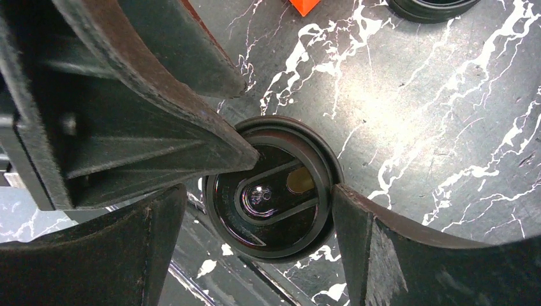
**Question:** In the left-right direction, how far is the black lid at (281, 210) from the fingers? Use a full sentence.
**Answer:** With respect to the gripper tips, the lateral displacement of the black lid at (281, 210) is 0.013m right.

